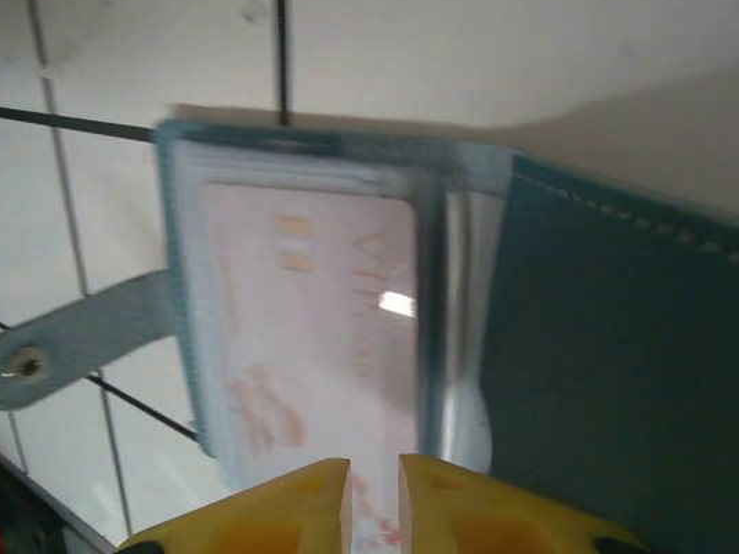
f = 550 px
Question: From the viewpoint of this shot, is point (678, 438) under 4.2cm away? Yes or no?
Answer: no

Question: From the viewpoint of this shot, is point (442, 379) under 8cm away? Yes or no?
Answer: no

Question: From the viewpoint of this shot, is point (627, 54) under 20cm away? Yes or no?
Answer: yes

Question: From the viewpoint of this shot, is point (258, 343) under 30cm away? Yes or no?
Answer: yes

Question: From the viewpoint of this shot, is point (234, 205) under 30cm away? Yes or no?
Answer: yes

